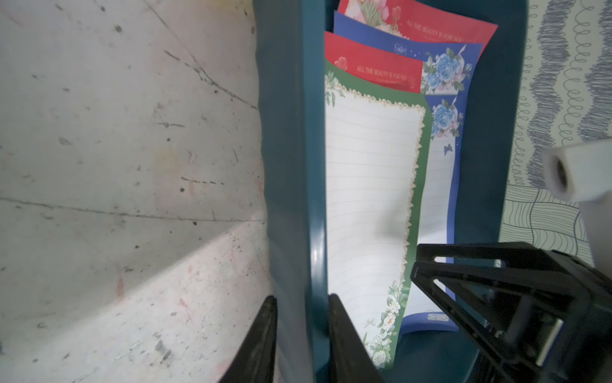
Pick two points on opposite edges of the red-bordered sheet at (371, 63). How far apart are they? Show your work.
True size ~ 2.5 cm
Endpoints: (367, 80), (376, 48)
Size in pixels = sqrt((376 - 367)**2 + (80 - 48)**2) = 33 px
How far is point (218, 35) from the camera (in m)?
0.11
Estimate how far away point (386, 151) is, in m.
0.18
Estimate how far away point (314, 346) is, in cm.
7.4
